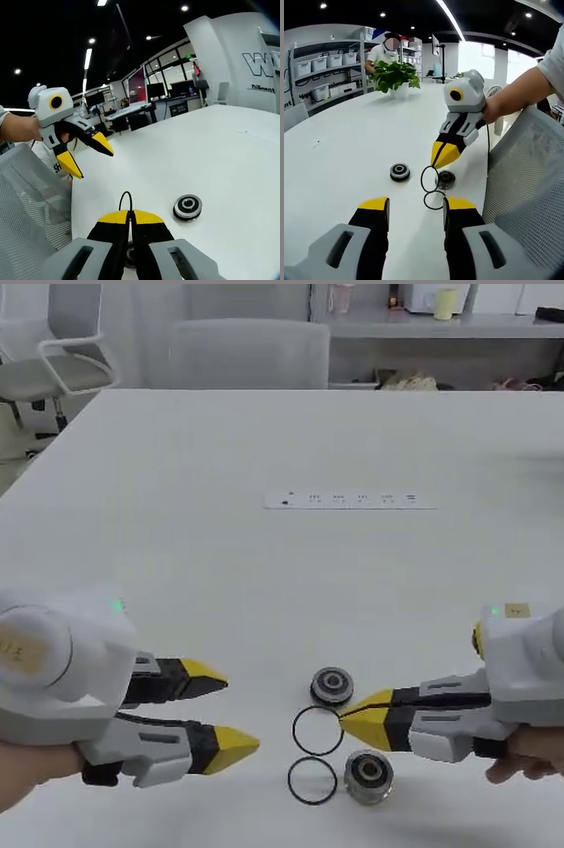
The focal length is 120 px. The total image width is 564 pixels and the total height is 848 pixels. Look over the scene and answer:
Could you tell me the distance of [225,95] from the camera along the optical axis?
65.31 inches

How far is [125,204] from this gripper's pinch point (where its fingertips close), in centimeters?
9.2

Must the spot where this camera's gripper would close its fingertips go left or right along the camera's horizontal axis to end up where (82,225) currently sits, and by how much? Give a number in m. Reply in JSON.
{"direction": "left", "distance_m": 0.092}

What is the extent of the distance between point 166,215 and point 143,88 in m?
0.693

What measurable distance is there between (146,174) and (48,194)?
0.246 metres

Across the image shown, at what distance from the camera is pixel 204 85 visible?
200.7 cm

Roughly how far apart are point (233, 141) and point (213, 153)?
0.107m

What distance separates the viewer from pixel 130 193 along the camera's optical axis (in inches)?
8.88

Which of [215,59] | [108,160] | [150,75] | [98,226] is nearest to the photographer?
[98,226]

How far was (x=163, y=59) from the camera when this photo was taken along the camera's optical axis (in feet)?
11.818

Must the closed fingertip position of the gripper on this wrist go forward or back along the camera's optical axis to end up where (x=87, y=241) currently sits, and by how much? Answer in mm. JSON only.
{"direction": "back", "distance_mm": 77}

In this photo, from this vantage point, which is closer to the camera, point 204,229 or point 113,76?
point 204,229

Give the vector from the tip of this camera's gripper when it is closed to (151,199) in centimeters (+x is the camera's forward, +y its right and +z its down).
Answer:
(7.9, 2.7, 3.5)

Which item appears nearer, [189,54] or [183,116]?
[183,116]

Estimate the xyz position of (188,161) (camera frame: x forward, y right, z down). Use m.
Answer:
(0.283, 0.118, 0.050)

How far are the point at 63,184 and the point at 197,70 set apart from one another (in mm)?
2692

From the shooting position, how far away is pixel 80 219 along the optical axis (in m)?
0.176

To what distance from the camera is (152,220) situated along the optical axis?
7.7 centimetres

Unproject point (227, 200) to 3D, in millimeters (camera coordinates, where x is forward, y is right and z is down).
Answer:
(145, 144, 94)

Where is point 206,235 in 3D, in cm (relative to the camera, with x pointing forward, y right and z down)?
(10.6, 9.0, 12.2)

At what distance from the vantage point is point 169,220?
0.148 meters

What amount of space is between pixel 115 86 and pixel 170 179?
5529 millimetres

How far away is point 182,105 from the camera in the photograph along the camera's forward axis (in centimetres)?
217.6

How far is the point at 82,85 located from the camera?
440.7cm

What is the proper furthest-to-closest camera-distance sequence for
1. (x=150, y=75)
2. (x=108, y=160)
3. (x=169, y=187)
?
(x=150, y=75) > (x=108, y=160) > (x=169, y=187)

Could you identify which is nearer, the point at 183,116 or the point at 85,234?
the point at 85,234

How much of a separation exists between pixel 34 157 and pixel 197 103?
261.4 cm
